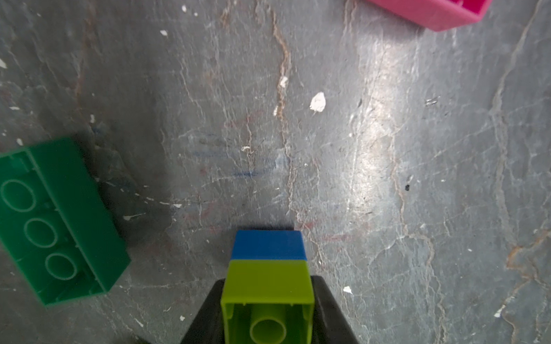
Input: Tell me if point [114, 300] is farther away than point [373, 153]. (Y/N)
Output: Y.
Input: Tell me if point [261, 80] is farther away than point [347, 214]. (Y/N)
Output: N.
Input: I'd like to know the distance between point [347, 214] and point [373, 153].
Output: Approximately 0.030 metres.
